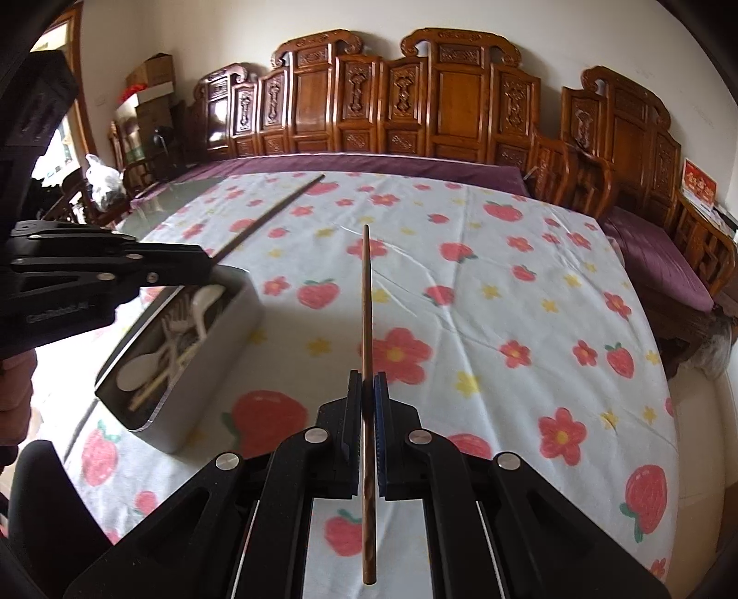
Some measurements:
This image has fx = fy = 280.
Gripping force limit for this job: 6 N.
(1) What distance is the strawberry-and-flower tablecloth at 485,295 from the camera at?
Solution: Approx. 320 millimetres
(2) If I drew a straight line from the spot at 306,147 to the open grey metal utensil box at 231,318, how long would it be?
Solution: Approx. 1319 millimetres
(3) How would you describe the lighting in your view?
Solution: Indoor daylight from the left
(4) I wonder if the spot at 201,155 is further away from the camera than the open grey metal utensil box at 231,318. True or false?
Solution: True
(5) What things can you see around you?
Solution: I can see a patterned tablecloth, a grey box of utensils, thin sticks, carved wooden furniture, purple cushions, some boxes and another black gripper.
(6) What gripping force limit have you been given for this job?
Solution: My gripping force limit for this job is 6 N.
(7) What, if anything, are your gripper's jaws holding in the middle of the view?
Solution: My jaws are holding a thin brown wooden stick that looks like a chopstick.
